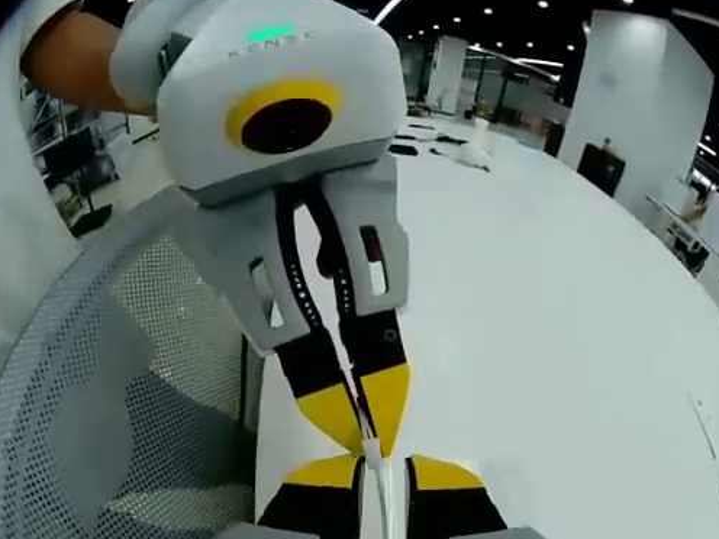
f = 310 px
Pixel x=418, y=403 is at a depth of 240 mm.
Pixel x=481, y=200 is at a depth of 612 mm.
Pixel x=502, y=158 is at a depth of 1004 mm.
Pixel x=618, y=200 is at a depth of 1780 mm.
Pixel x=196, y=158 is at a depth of 74 mm.
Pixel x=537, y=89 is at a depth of 4022 mm.
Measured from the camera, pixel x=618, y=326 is 337 mm away.
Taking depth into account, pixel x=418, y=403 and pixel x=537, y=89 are 5877 mm apart.
